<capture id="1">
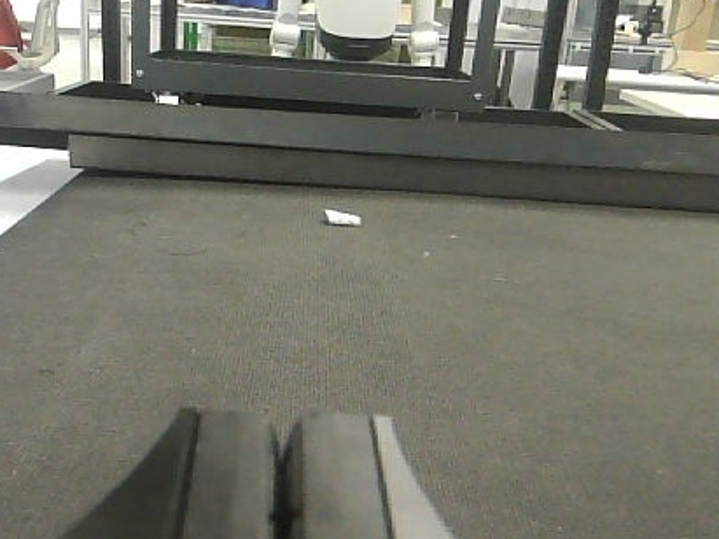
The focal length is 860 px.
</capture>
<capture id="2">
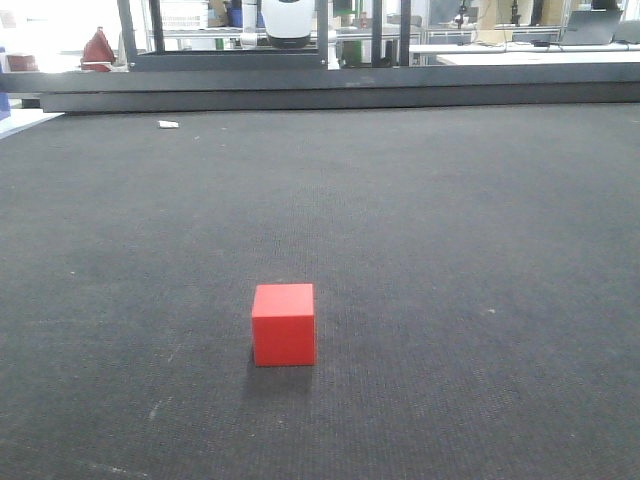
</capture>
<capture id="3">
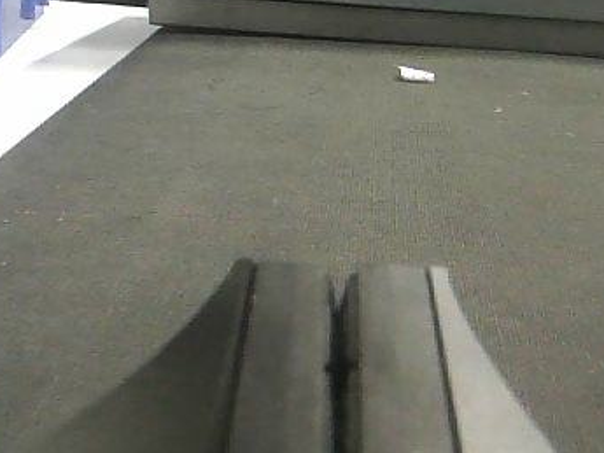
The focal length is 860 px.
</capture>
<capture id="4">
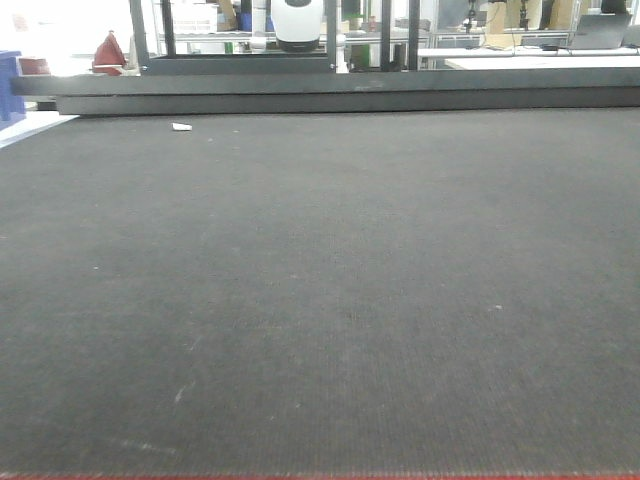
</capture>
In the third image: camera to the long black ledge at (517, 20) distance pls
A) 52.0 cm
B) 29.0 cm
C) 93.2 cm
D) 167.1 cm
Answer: C
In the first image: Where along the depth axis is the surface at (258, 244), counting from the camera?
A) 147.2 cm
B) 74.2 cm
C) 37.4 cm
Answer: B
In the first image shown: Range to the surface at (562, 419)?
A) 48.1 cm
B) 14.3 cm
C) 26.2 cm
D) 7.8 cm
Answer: A
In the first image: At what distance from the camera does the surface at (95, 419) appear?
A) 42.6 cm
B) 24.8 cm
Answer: A
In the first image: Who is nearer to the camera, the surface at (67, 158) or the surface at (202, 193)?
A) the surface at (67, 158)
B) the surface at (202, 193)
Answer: B
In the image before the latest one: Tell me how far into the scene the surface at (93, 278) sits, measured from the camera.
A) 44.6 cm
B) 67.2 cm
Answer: A
